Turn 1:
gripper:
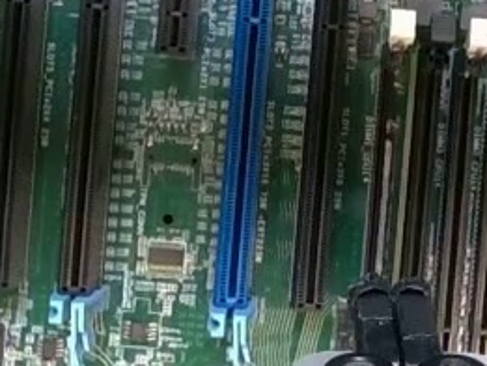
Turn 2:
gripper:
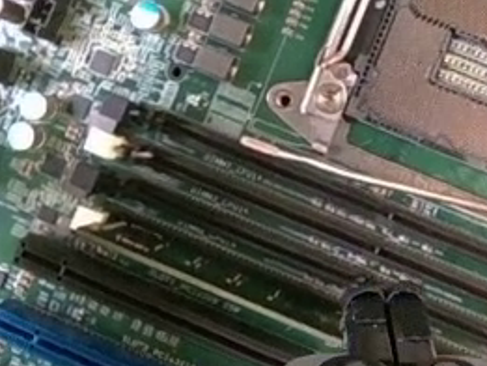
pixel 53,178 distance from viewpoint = 226 millimetres
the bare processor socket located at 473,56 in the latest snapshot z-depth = 203 millimetres
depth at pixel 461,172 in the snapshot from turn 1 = 199 millimetres
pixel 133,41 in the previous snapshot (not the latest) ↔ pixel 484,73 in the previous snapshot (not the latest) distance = 97 millimetres
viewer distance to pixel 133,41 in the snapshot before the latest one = 204 millimetres
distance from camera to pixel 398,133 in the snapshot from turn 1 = 199 millimetres
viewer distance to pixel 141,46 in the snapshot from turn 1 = 204 millimetres
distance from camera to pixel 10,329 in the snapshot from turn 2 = 219 millimetres
